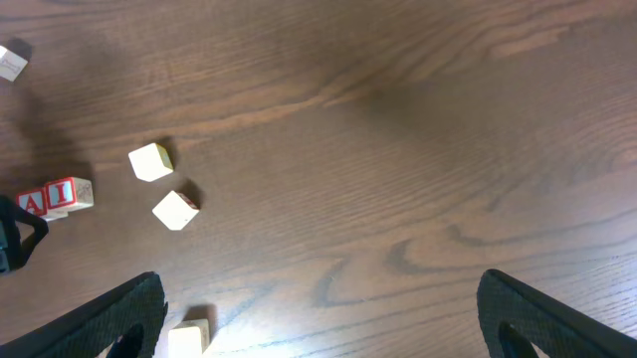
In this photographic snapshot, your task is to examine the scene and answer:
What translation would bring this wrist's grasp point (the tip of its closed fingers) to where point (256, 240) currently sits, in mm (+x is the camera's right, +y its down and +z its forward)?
(-67, 36, 272)

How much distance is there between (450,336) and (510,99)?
29.4cm

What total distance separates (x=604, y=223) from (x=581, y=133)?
112 millimetres

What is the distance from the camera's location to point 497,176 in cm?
38.7

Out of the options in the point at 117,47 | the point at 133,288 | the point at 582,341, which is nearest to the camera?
the point at 582,341

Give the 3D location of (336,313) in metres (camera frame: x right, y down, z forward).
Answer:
(0.024, 0.151, 0.357)

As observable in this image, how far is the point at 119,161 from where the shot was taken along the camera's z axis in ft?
1.234

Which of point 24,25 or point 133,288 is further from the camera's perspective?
point 24,25

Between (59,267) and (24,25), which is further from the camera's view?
(24,25)

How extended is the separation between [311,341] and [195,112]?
0.968 feet

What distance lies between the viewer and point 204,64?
39.9 cm

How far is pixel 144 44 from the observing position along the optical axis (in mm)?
401

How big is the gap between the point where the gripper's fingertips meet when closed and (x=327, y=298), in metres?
0.283

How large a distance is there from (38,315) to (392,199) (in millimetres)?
411

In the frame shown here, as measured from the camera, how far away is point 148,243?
1.189ft

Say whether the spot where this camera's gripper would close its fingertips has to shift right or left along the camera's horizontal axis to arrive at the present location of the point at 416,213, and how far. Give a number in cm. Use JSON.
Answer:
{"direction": "right", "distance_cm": 11.8}

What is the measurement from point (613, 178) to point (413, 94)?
0.867 ft

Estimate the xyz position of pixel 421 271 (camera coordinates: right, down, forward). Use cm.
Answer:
(12.0, 10.8, 36.6)

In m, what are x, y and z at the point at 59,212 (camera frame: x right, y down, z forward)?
(-0.276, 0.038, 0.345)

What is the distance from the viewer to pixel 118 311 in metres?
0.077

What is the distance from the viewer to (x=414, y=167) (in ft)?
1.265

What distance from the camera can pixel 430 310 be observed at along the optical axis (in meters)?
0.360

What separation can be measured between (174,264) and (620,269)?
51.4 centimetres

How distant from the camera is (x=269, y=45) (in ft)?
1.329

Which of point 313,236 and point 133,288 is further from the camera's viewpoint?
point 313,236

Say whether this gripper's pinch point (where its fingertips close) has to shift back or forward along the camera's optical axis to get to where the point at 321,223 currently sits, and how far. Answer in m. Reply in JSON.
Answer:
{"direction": "forward", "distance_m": 0.277}

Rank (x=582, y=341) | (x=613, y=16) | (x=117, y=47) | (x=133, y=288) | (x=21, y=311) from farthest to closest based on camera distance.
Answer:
(x=613, y=16), (x=117, y=47), (x=21, y=311), (x=133, y=288), (x=582, y=341)
